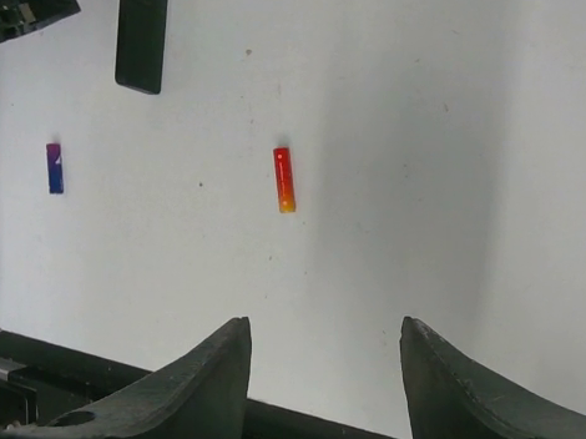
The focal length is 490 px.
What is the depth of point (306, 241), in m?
0.331
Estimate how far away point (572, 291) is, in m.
0.266
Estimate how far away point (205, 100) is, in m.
0.354
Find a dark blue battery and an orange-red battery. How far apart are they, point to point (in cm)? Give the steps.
Dark blue battery: pixel (52, 149), depth ~ 41.9 cm
Orange-red battery: pixel (282, 161), depth ~ 32.5 cm
Difference in the image plane ~ 21.1 cm
Depth difference = 41.9 - 32.5 = 9.4 cm
Total distance = sqrt(difference in the image plane**2 + depth difference**2) = sqrt(21.1**2 + 9.4**2) = 23.1 cm
